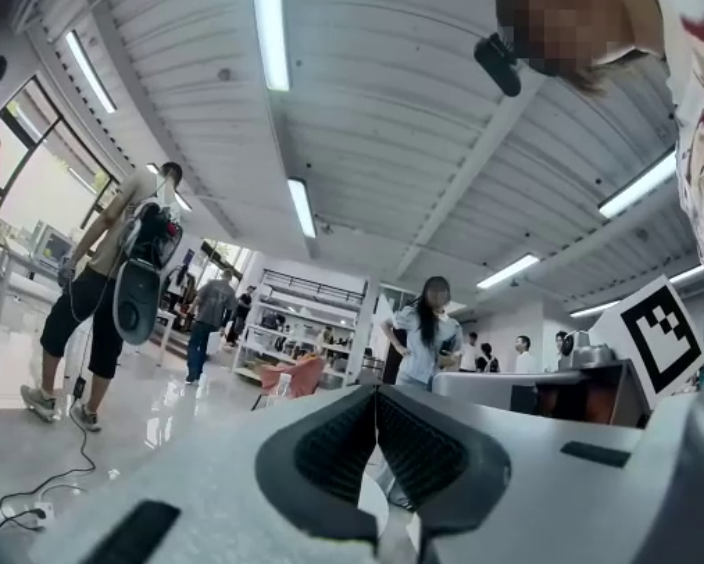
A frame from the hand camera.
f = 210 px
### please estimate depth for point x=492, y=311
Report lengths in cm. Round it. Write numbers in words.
Four hundred forty-nine centimetres.

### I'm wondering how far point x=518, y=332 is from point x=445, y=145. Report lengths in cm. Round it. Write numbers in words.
Four hundred forty-six centimetres.

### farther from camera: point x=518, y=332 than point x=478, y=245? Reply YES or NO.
YES.

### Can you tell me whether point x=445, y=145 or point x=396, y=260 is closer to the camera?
Point x=445, y=145.

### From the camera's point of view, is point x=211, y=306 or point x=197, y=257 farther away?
Point x=197, y=257.

